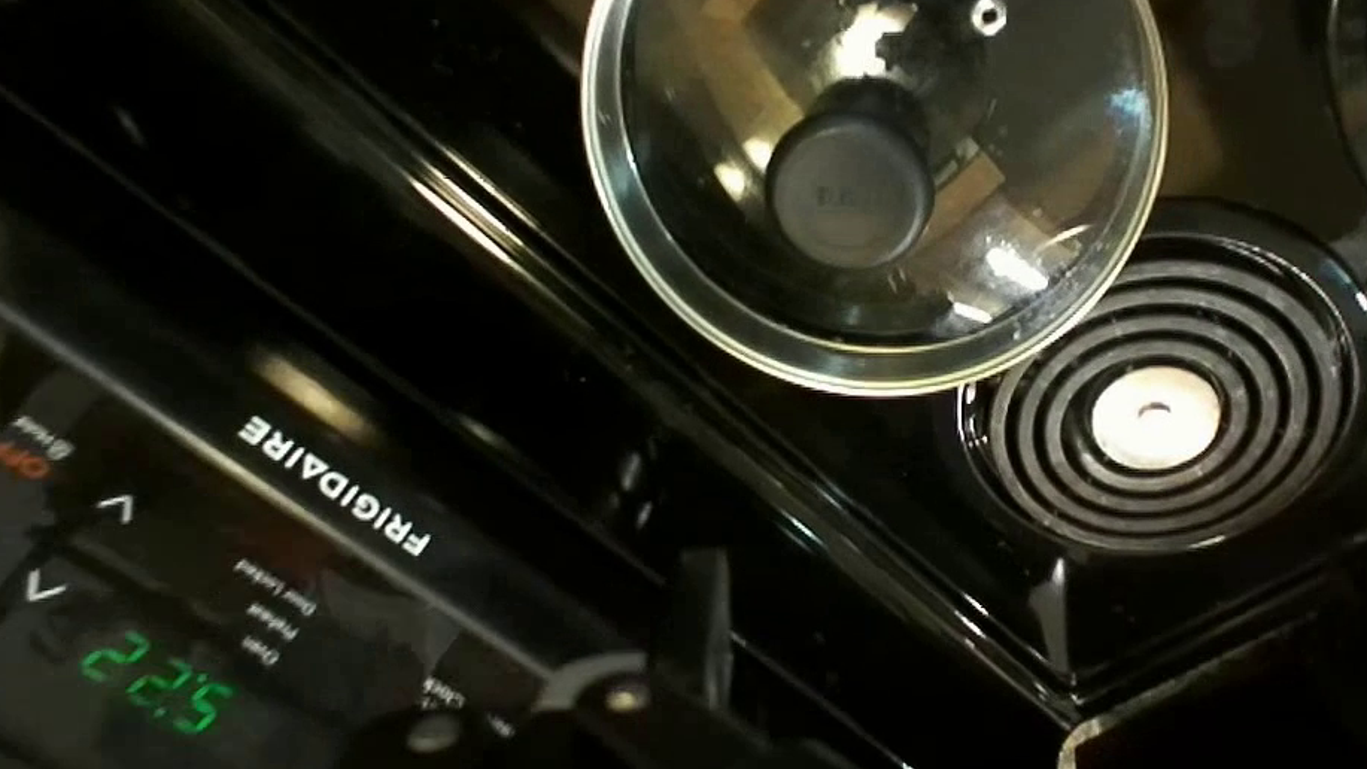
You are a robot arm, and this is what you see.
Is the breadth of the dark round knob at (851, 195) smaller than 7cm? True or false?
True
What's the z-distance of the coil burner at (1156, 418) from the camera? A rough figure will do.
The depth is 18in.
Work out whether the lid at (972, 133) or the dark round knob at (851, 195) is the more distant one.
The lid is further away.
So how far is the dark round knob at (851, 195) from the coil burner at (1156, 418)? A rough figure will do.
About 7in.
